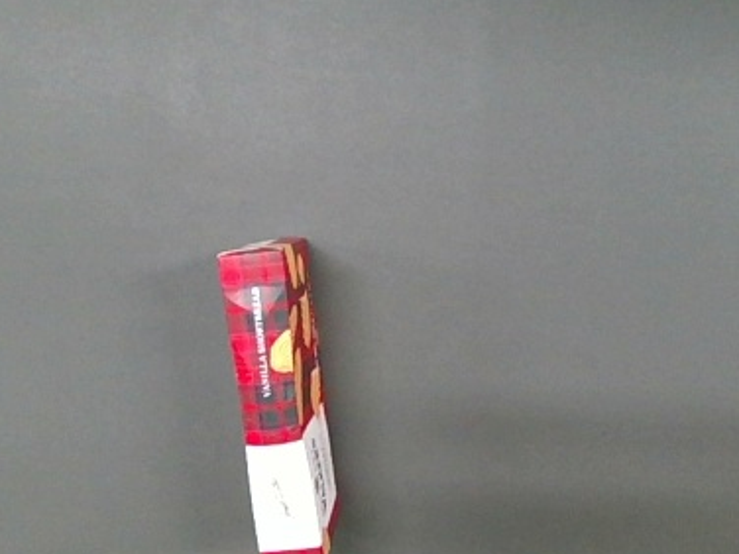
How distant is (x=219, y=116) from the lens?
0.55m

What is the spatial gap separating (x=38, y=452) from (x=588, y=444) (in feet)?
1.38

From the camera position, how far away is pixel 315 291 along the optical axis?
560 mm

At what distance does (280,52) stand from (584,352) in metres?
0.31

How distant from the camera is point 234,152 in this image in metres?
0.55

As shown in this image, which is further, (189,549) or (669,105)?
(189,549)

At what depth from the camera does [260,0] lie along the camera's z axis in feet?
1.78

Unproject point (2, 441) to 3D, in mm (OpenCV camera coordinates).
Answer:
(-285, 128, 575)

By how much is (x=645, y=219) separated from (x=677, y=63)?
0.11 m

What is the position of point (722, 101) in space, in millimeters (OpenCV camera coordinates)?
(243, -120, 542)

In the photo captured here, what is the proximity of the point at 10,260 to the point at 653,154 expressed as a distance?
472 mm

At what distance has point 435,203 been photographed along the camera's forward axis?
21.76 inches

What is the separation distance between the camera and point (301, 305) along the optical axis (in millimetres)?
498

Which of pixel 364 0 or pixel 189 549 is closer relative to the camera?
pixel 364 0

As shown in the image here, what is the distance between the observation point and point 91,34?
54.6 centimetres

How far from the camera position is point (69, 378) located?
1.871ft

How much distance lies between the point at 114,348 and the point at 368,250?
0.20m

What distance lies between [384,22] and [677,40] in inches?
7.90

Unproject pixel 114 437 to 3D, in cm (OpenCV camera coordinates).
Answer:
(-19.6, 12.3, 57.3)

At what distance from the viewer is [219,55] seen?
0.55 m
